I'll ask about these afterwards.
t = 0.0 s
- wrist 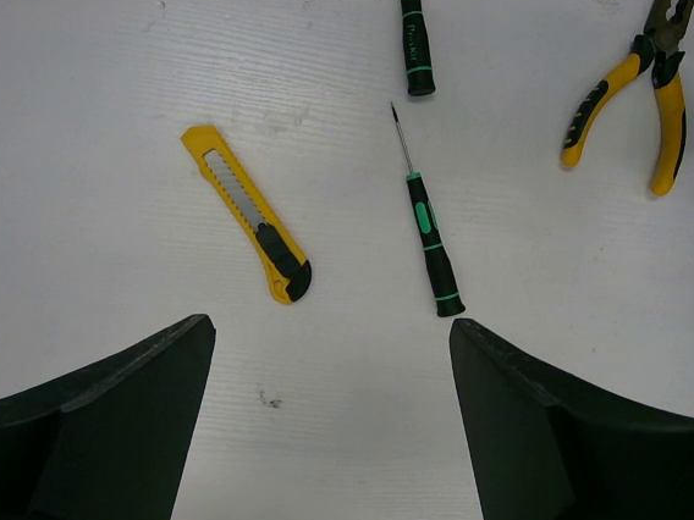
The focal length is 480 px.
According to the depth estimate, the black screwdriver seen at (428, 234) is 31.3 centimeters from the camera.
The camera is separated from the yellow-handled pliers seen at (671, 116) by 32.4 centimeters.
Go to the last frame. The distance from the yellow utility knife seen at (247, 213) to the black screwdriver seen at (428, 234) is 11.8 centimeters.
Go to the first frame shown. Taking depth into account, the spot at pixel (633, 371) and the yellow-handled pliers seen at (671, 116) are 18.2 centimeters apart.
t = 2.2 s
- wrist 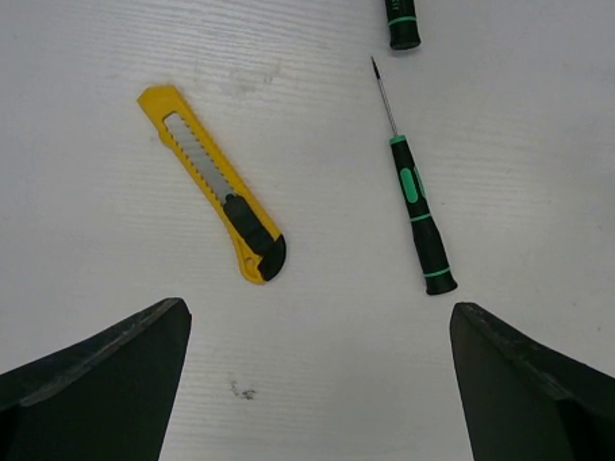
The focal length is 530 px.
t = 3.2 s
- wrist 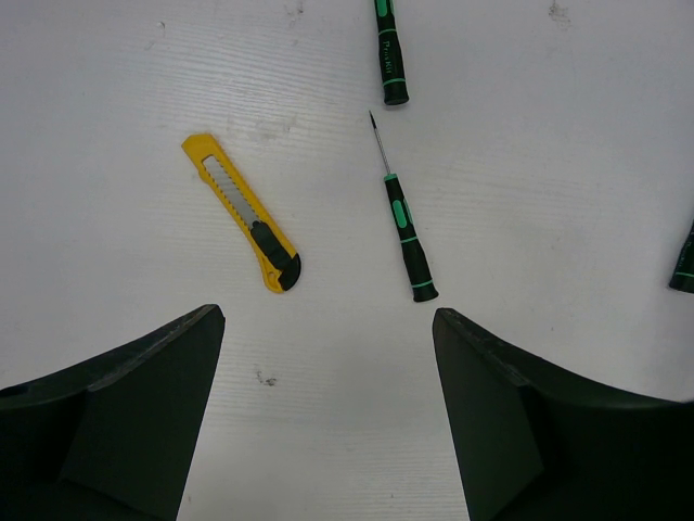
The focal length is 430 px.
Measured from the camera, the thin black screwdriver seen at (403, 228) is 31.2 centimeters away.
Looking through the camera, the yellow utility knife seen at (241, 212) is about 30.6 centimeters away.
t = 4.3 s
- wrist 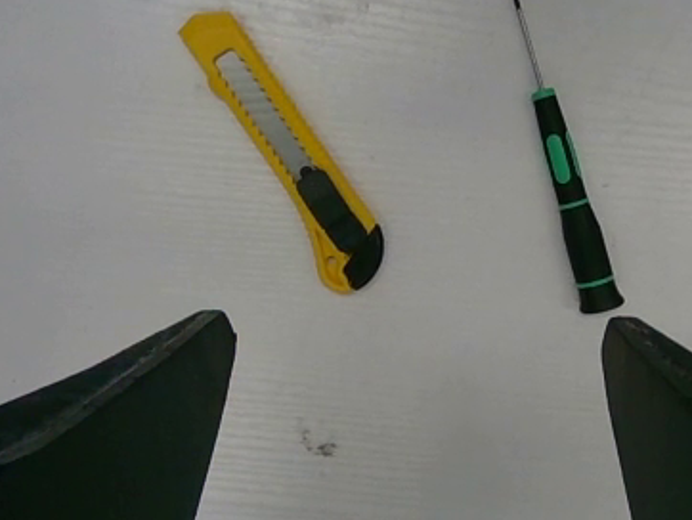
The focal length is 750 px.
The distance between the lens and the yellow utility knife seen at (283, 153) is 31.3 centimeters.
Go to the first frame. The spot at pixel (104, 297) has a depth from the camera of 31.2 centimeters.
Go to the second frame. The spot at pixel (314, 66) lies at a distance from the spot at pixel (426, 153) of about 8.4 centimeters.
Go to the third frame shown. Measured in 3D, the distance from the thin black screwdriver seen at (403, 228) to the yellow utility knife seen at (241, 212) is 11.9 centimeters.
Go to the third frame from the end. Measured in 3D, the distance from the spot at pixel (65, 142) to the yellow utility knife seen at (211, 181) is 8.5 centimeters.
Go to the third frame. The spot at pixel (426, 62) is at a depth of 30.9 centimeters.
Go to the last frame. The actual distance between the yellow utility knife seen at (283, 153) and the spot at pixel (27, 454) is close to 23.8 centimeters.
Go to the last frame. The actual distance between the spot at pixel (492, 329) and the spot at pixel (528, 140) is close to 8.4 centimeters.
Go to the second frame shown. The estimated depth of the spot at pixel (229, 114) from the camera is 31.2 centimeters.
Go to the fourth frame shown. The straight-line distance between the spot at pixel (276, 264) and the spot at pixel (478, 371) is 10.0 centimeters.
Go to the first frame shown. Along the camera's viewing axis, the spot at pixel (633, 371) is 34.7 centimeters out.
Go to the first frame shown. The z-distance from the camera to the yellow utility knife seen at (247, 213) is 31.0 centimeters.
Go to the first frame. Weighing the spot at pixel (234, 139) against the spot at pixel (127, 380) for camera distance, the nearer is the spot at pixel (127, 380).
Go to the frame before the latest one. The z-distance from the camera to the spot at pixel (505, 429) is 8.5 centimeters.
